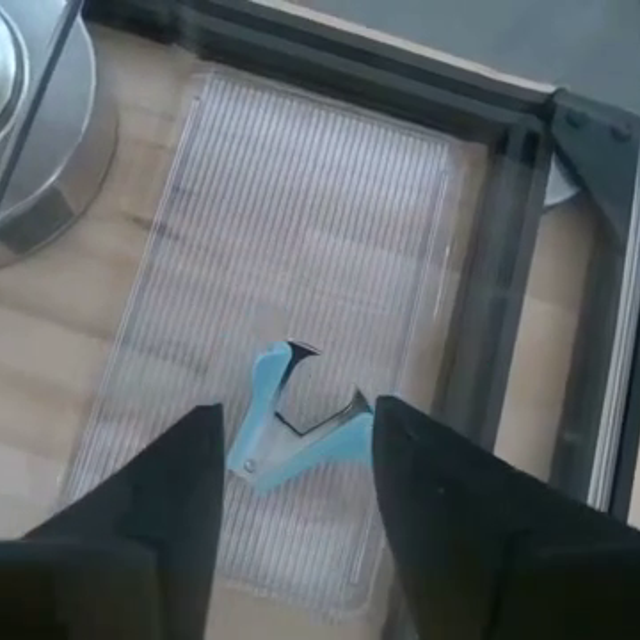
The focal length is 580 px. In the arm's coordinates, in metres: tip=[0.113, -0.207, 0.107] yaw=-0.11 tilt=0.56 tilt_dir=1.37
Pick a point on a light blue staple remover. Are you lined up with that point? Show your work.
Light blue staple remover: pixel (292, 432)
Going straight down, the gripper lands at: (258, 430)
Offset right in the image ≈ 0.013 m
Offset up in the image ≈ -0.001 m
Image right, in the arm's axes = (cos(yaw), sin(yaw)) = (cos(-0.11), sin(-0.11)) = (0.994, -0.110)
Image up, in the arm's axes = (-sin(yaw), cos(yaw)) = (0.110, 0.994)
Move = offset right × image right + offset up × image up = 0.013 × (0.994, -0.110) + (-0.001) × (0.110, 0.994) = (0.013, -0.002) m
Goal = tip + move = (0.113, -0.207) + (0.013, -0.002) = (0.126, -0.209) m
Length of the move = √(0.013² + (-0.002)²) = 0.013 m
Lined up (within 0.02 m)? 0.013 < 0.02, so yes
